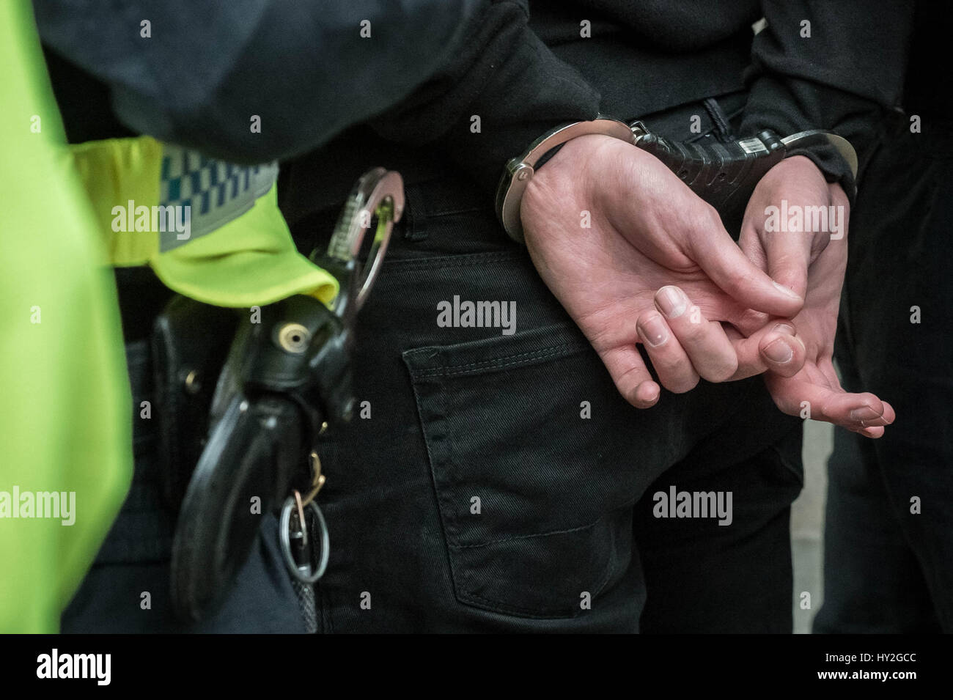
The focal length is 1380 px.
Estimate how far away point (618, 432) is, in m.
0.797
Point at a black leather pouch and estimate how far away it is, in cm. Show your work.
Pixel: (186, 385)
Edges: (171, 506), (196, 301)
Size in the image = √((196 − 171)² + (506 − 301)²) = 207 px
True size ≈ 9.0 cm
Depth = focal length × true size ÷ size in the image = 1380 × 9.0 ÷ 207 = 60.0 cm
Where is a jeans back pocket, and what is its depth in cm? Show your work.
Pixel: (523, 470)
Edges: (495, 338), (555, 616)
Size in the image = √((555 − 495)² + (616 − 338)²) = 284 px
True size ≈ 15.9 cm
Depth = focal length × true size ÷ size in the image = 1380 × 15.9 ÷ 284 = 77.3 cm
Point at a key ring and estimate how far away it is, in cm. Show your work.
Pixel: (304, 527)
Edges: (292, 496), (314, 582)
Size in the image = √((314 − 292)² + (582 − 496)²) = 89 px
True size ≈ 4.2 cm
Depth = focal length × true size ÷ size in the image = 1380 × 4.2 ÷ 89 = 65.1 cm
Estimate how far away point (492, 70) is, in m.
0.726
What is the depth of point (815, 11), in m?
0.869
